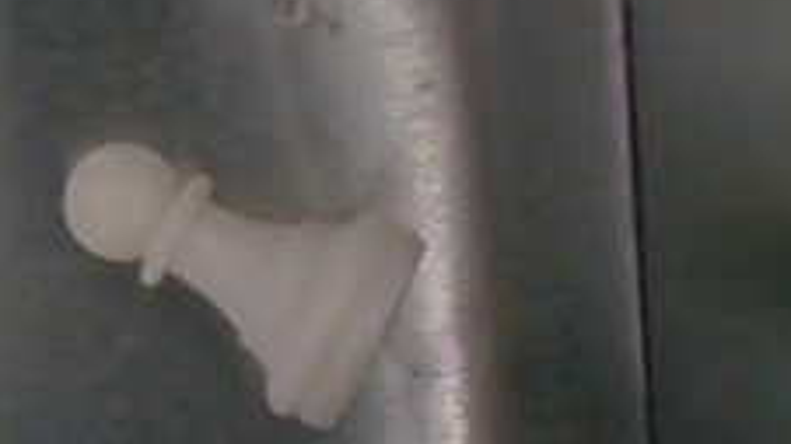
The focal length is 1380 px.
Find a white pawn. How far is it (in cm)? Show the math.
Pixel: (306, 295)
Edges: (66, 182), (379, 339)
Span in pixels = √((379 - 66)² + (339 - 182)²) = 350 px
Actual span ≈ 2.5 cm
Depth = focal length · actual span / span in pixels = 1380 · 2.5 / 350 = 9.9 cm
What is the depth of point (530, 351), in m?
0.105
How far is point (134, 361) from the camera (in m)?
0.103
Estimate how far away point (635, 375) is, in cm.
10.5
